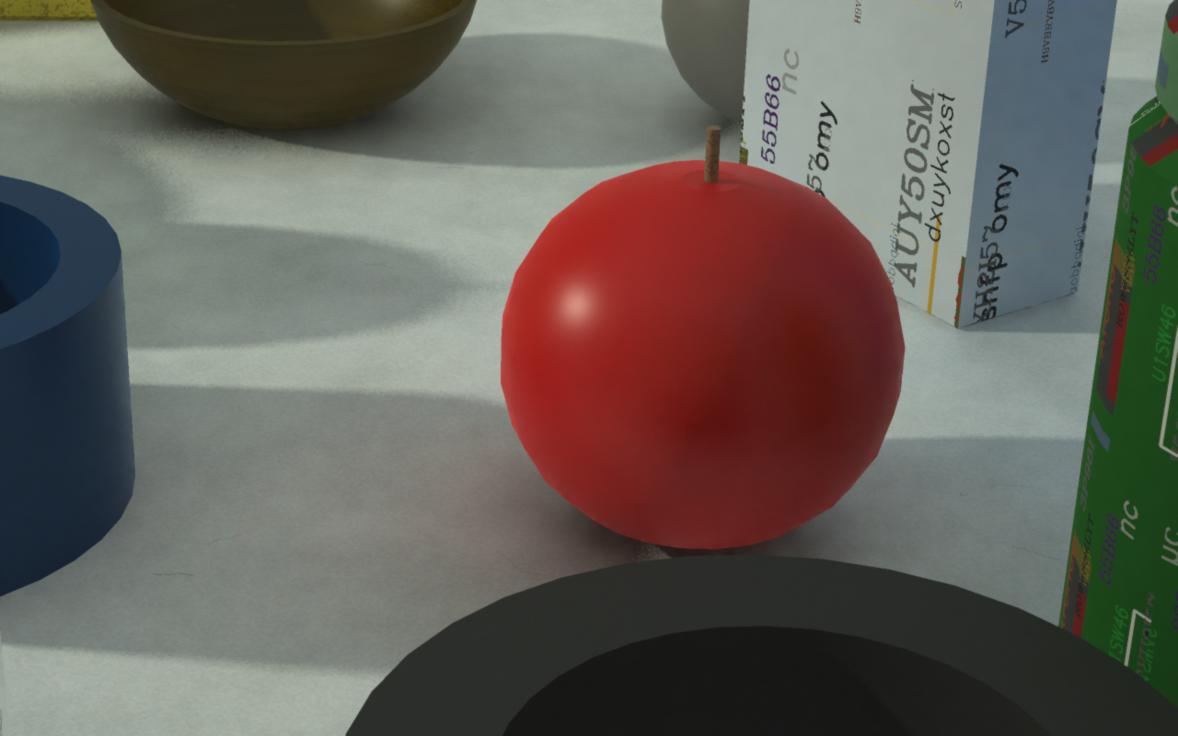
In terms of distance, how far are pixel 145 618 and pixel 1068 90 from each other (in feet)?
0.790

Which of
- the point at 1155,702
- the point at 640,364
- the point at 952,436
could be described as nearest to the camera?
the point at 1155,702

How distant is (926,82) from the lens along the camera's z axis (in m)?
0.522

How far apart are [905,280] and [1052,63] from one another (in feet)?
0.202

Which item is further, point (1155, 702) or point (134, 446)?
point (134, 446)

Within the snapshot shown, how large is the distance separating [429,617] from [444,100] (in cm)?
27.3

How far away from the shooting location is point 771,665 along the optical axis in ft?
1.086

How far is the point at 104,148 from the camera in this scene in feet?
2.031

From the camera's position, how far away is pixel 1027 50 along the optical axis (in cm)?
51.0

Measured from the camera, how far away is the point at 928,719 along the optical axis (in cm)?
32.6

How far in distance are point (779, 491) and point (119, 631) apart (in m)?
0.119

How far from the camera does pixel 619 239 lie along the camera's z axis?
0.411 metres

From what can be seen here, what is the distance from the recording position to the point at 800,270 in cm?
40.7

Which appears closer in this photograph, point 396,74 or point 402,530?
point 402,530

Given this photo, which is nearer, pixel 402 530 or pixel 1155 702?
pixel 1155 702

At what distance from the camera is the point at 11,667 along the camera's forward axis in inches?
15.68

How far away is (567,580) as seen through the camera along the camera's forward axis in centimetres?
33.7

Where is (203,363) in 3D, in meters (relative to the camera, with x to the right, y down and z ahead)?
(-0.084, -0.001, 0.505)

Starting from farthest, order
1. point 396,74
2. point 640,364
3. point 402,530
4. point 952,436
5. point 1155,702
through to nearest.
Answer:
point 396,74 > point 952,436 > point 402,530 > point 640,364 > point 1155,702

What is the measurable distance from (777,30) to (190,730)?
0.828 ft

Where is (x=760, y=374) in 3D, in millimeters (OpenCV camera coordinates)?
(30, 1, 401)

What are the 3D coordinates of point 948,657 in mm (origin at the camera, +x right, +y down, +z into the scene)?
(50, 40, 322)

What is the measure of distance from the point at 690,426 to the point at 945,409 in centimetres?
11.1
